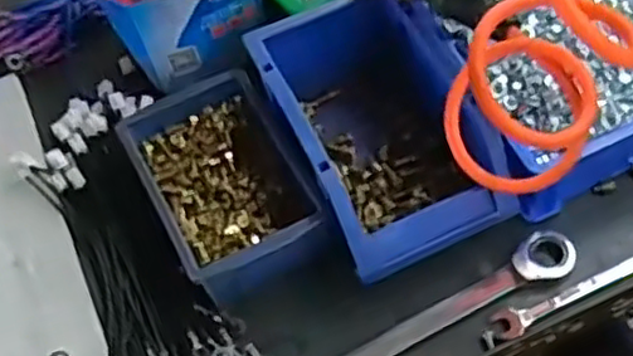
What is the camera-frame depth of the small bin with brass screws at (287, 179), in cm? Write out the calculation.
Edges: (180, 90), (273, 279)
Actual size across the view ≈ 13.9 cm
Size in the image = √((273 − 180)² + (279 − 90)²) = 211 px
Focal length ≈ 790 px
Distance = focal length × actual size ÷ size in the image = 790 × 13.9 ÷ 211 = 52.0 cm
